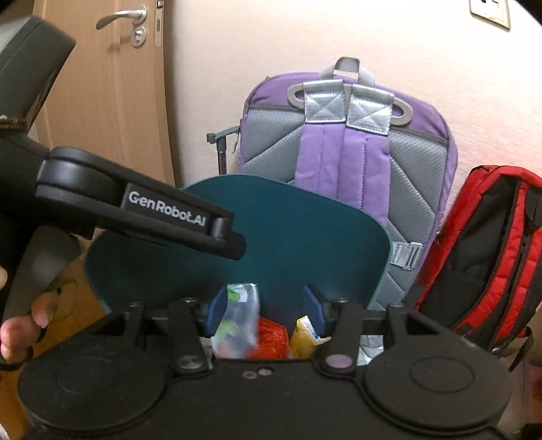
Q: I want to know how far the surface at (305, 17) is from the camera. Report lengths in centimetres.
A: approx. 34.8 centimetres
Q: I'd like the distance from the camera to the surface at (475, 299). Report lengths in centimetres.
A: approx. 30.9 centimetres
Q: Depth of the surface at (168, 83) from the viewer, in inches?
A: approx. 22.9 inches
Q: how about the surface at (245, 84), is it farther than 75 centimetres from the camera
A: no
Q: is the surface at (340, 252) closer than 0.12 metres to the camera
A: no
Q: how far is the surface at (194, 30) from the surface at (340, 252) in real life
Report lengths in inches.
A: approx. 24.2 inches
